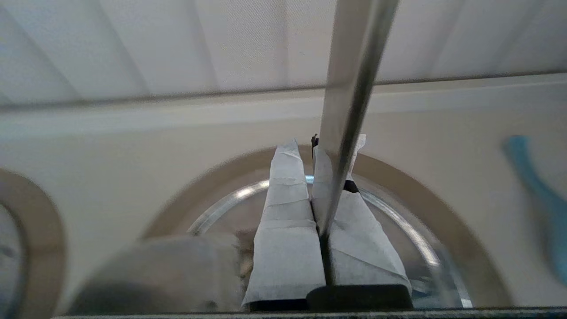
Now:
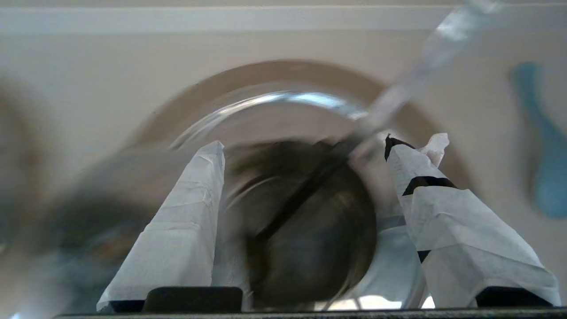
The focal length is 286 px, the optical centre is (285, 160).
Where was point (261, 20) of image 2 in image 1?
[266, 111]
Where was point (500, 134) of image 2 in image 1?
[503, 204]
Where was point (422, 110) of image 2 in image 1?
[423, 184]
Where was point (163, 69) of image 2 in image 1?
[177, 159]
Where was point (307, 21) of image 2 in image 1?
[307, 109]
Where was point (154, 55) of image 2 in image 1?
[169, 146]
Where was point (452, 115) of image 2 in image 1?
[453, 188]
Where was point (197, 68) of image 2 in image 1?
[208, 156]
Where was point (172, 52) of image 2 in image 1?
[185, 142]
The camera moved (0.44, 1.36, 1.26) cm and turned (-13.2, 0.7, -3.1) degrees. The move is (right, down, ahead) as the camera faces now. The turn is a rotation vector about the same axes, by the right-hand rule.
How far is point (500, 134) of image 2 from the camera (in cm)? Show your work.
Match in image 1: (503, 204)
Lens distortion: small
Without the rotation = (503, 204) rotated by (13.2, -0.7, 3.1) degrees = (494, 149)
Parallax in y = 149 - 134 = 15 px
Pixels from centre = 149 - 160 = -11 px
Depth = (focal length * move down - pixels from centre * move ahead) / parallax = (286 * 1.36 - (-11) * 1.26) / 15 = (388.96 - (-13.86)) / 15 = 402.82 / 15 = 26.9 cm
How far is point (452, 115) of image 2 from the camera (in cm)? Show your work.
Match in image 1: (453, 188)
Lens distortion: small
Without the rotation = (453, 188) rotated by (13.2, -0.7, 3.1) degrees = (448, 131)
Parallax in y = 131 - 115 = 16 px
Pixels from centre = 131 - 160 = -29 px
Depth = (focal length * move down - pixels from centre * move ahead) / parallax = (286 * 1.36 - (-29) * 1.26) / 16 = (388.96 - (-36.54)) / 16 = 425.5 / 16 = 26.6 cm
